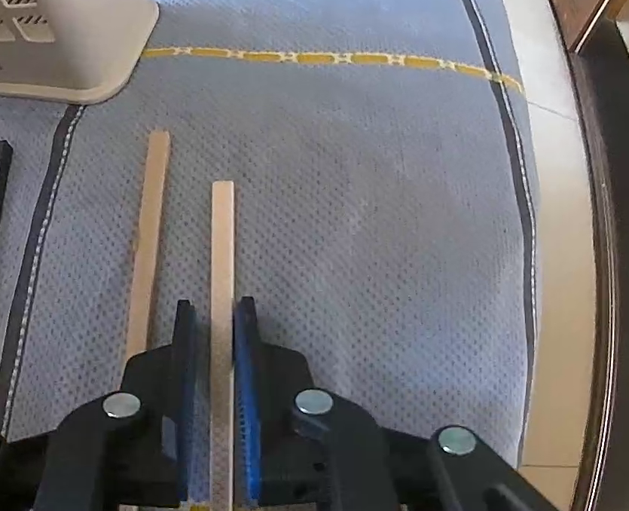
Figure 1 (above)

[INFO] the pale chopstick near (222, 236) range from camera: 5.3 inches
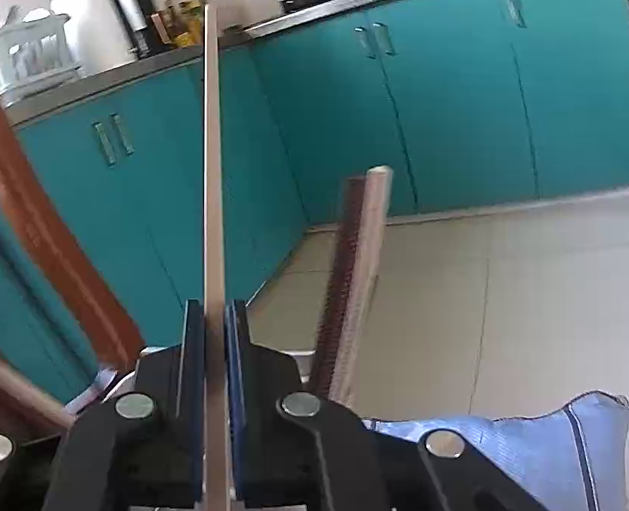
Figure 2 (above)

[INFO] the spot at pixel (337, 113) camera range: 56.8 inches
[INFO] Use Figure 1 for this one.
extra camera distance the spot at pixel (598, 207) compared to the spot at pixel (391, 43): 20.0 inches
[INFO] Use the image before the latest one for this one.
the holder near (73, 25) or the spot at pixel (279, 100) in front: the holder near (73, 25)
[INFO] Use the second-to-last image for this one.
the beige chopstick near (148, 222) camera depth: 5.3 inches
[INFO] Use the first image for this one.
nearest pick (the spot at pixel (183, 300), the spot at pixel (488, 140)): the spot at pixel (183, 300)
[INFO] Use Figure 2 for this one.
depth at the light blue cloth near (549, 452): 11.0 inches
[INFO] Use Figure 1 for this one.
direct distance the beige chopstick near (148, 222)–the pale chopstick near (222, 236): 0.9 inches
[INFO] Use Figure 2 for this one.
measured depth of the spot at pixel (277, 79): 56.7 inches
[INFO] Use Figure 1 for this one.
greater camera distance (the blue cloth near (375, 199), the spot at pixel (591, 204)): the spot at pixel (591, 204)
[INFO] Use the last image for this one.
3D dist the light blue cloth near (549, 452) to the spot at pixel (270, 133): 53.4 inches
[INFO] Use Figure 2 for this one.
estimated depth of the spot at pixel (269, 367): 3.8 inches
